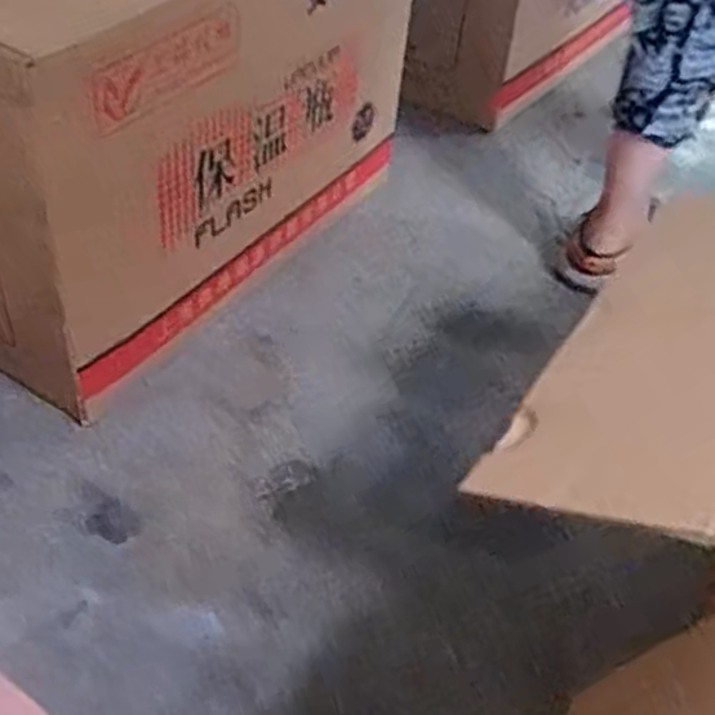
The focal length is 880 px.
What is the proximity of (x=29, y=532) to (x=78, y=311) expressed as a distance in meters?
0.230

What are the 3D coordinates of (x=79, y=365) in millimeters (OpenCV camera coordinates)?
(-292, 9, 905)

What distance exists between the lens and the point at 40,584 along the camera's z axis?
0.831 meters

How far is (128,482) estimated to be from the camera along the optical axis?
0.890 metres

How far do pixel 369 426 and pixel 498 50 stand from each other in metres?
0.781

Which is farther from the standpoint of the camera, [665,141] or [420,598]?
[665,141]

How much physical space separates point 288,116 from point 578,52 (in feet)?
2.492

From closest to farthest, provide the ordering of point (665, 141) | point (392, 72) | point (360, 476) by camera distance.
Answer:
point (360, 476) → point (665, 141) → point (392, 72)

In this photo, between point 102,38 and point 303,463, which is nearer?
point 102,38

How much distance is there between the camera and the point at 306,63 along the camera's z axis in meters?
1.020

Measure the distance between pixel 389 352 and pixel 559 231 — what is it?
14.53 inches

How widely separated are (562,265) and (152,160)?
0.609 m

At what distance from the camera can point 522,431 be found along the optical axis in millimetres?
639

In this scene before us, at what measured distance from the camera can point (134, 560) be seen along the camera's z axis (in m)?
0.828

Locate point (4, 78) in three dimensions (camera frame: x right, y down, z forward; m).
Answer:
(-0.280, -0.222, 0.673)

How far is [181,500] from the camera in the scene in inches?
34.93

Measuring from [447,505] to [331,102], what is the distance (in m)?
0.525

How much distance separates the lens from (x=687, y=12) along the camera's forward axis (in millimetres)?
992

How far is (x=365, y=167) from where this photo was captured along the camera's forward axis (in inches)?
49.09

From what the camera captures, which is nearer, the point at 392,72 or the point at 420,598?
the point at 420,598

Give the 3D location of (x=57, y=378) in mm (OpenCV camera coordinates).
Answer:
(-337, 24, 964)

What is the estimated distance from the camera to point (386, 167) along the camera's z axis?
1.273 meters

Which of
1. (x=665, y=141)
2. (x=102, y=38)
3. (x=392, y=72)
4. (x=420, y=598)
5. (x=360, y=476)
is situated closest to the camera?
(x=102, y=38)
